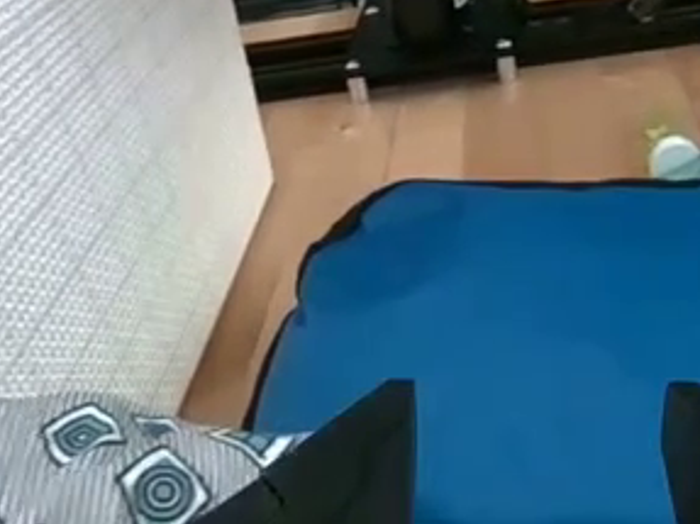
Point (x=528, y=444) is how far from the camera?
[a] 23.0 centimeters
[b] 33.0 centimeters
a
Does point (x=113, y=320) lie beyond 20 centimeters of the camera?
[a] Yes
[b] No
a
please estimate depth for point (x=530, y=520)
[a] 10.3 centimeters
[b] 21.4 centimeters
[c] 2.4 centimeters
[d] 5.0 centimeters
b
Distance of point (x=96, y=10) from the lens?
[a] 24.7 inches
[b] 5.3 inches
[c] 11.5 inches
c
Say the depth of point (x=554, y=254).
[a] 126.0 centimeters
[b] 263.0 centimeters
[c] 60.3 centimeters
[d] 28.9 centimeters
d
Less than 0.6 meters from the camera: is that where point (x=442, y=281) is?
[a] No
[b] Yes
b
